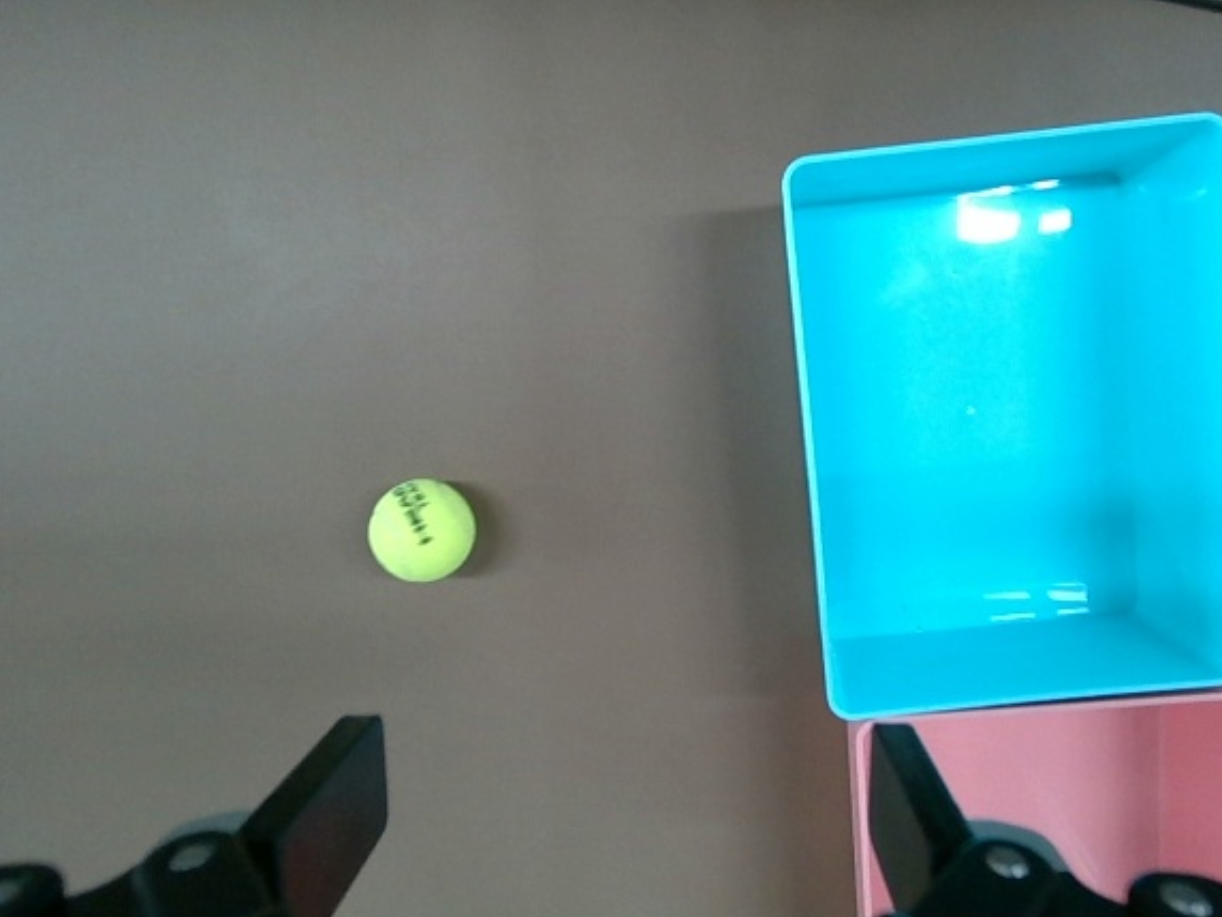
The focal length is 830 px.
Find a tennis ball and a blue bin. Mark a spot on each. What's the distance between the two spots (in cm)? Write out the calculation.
Tennis ball: at (419, 520), depth ≈ 51.0 cm
Blue bin: at (1013, 302), depth ≈ 54.8 cm
Gap in the image plane ≈ 40.7 cm
Depth gap = 54.8 - 51.0 = 3.8 cm
Total distance = √(gap in the image plane² + depth gap²) = √(40.7² + 3.8²) = 40.9 cm
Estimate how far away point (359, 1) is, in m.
0.537
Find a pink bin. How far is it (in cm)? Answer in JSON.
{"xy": [1156, 783], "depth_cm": 57.9}
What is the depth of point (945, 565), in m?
0.568
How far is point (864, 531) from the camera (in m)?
0.567
